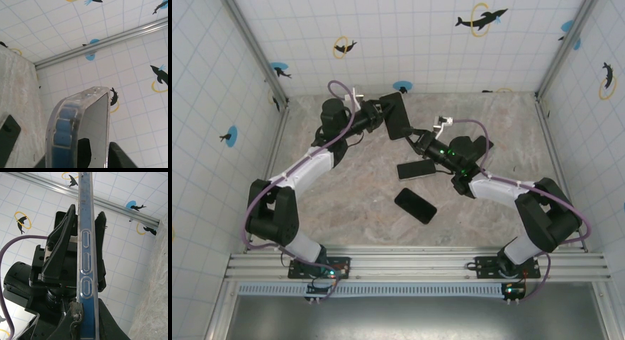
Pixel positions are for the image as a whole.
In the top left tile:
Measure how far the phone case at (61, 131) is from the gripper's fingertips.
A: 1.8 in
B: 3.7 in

A

